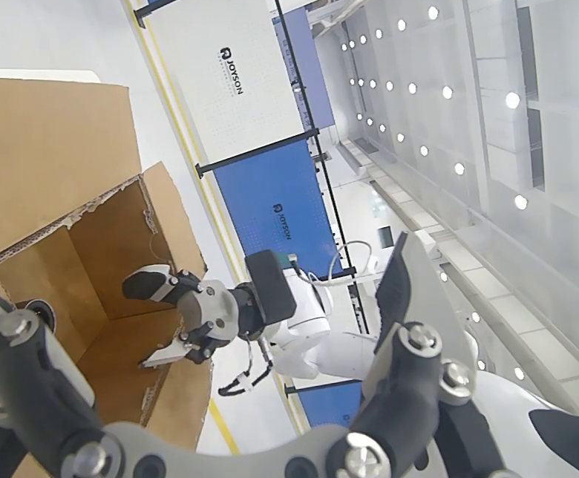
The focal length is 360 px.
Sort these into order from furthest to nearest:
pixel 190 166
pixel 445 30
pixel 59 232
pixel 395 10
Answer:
1. pixel 395 10
2. pixel 445 30
3. pixel 190 166
4. pixel 59 232

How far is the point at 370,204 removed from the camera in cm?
753.9

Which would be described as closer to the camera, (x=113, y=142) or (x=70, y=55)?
(x=113, y=142)

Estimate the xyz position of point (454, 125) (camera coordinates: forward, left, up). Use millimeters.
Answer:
(6629, -2885, 1993)

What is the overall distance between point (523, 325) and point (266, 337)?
6.384m

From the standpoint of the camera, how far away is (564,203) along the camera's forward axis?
5171 mm

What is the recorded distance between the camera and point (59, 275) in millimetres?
476

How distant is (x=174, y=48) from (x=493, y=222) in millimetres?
5878

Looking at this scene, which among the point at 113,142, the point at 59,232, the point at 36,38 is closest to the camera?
the point at 113,142

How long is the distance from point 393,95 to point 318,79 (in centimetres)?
300.2

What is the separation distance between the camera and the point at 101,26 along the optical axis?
2042mm

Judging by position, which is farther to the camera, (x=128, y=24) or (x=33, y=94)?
(x=128, y=24)

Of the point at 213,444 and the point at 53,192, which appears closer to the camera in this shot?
the point at 53,192

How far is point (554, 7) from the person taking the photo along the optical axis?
14.435ft

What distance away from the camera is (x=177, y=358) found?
364 millimetres

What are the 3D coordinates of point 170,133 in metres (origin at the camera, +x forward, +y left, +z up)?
(2.827, 0.986, 0.884)

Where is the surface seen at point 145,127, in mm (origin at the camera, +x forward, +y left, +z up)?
(2382, 1022, 798)

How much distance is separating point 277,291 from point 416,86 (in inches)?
310.12

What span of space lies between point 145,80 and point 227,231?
1560mm

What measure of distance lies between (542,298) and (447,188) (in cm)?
251.0

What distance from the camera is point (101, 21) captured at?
2.054 m

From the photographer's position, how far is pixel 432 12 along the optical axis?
609.0 centimetres

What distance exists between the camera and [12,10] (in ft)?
4.181
